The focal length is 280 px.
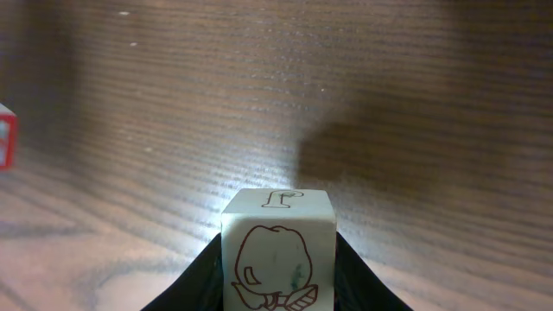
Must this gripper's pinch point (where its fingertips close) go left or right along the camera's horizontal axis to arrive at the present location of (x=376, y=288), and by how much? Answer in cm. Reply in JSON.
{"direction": "right", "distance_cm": 2.3}

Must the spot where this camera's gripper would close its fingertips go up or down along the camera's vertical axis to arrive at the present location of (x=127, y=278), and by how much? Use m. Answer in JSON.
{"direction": "down", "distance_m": 0.039}

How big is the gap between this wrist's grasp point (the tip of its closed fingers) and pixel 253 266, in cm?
2.1

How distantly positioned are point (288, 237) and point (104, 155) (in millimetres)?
138

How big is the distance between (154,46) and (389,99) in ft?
0.407

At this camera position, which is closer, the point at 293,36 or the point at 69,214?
the point at 293,36

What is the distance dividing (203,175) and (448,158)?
0.117 m

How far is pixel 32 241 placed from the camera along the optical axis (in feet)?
0.597

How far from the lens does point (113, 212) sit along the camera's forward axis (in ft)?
0.540

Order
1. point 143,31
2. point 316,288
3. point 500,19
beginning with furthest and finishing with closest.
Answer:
point 143,31 → point 500,19 → point 316,288

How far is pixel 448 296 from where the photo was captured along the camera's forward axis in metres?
0.124

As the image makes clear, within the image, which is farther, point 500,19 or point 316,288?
point 500,19

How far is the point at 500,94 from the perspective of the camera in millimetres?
114

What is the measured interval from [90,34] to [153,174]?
90 millimetres

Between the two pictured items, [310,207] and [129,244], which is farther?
[129,244]

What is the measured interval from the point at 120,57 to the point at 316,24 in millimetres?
109

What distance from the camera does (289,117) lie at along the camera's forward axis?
136 millimetres

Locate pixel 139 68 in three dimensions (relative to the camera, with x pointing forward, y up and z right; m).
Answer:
(0.154, 0.047, -0.074)

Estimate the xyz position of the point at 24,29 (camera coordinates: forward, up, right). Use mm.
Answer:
(171, 77, -153)

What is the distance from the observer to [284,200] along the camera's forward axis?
8.8cm

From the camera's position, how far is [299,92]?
13.4cm

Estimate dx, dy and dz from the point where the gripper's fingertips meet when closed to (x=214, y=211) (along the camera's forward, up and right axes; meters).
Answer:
(0.054, 0.005, -0.031)

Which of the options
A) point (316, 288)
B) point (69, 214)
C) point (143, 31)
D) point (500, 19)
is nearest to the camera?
point (316, 288)

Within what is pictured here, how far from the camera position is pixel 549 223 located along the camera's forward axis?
113 mm

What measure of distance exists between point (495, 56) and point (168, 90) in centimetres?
15.2

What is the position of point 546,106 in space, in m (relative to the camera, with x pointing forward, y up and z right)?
(0.111, 0.019, 0.109)

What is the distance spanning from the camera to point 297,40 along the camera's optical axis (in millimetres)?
132
